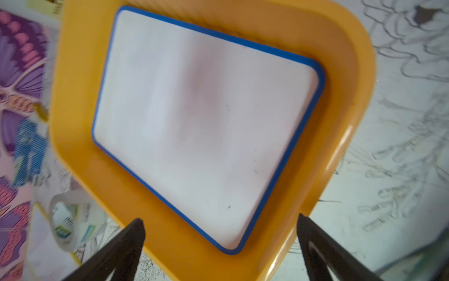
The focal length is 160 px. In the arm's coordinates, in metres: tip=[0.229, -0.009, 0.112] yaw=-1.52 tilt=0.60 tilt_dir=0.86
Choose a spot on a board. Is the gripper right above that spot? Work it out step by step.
Board: at (194, 122)
Going straight down, the gripper lands at: (254, 185)
Offset right in the picture ≈ -0.075 m
Offset up in the picture ≈ 0.062 m
Picture right, in the arm's axes = (cos(yaw), sin(yaw)) = (cos(-1.52), sin(-1.52)) = (0.051, -0.999)
Picture up, in the arm's axes = (-sin(yaw), cos(yaw)) = (0.999, 0.051)
Move = offset right · picture right + offset up · picture up = -0.075 · (0.051, -0.999) + 0.062 · (0.999, 0.051) = (0.058, 0.078) m
Goal = tip + move = (0.229, -0.009) + (0.058, 0.078) = (0.287, 0.069) m
Distance to move = √(0.058² + 0.078²) = 0.097 m
Lined up (within 0.02 m)? 0.097 ≥ 0.02, so no
